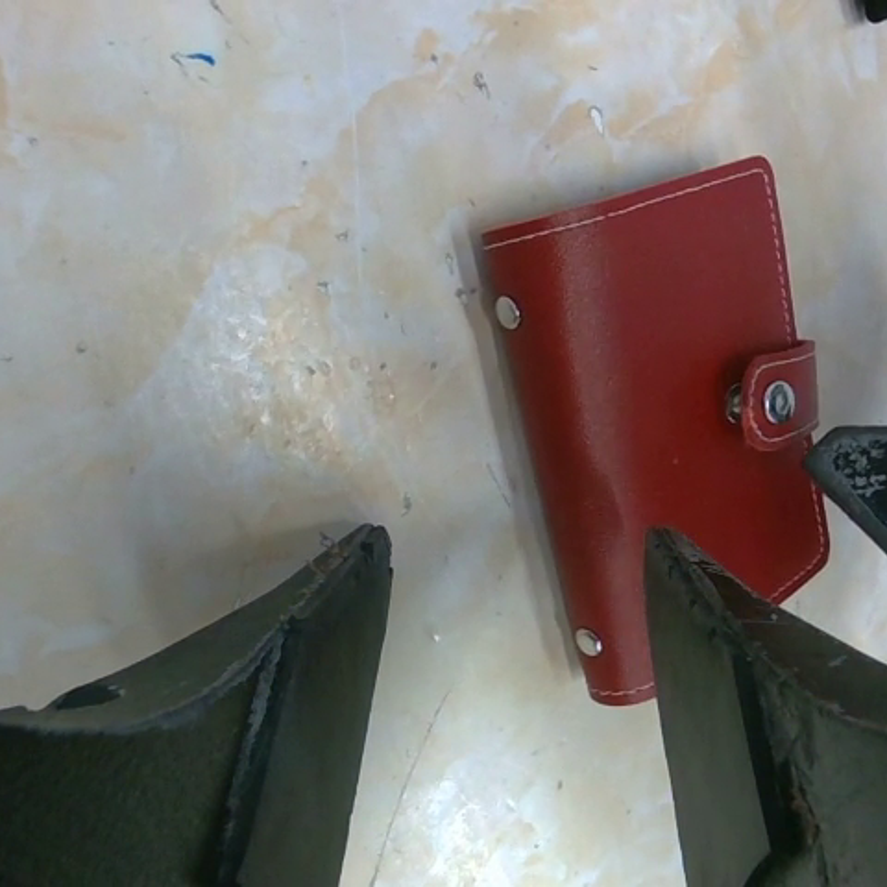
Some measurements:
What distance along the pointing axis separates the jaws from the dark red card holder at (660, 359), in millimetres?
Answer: 39 mm
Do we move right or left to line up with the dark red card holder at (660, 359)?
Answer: right
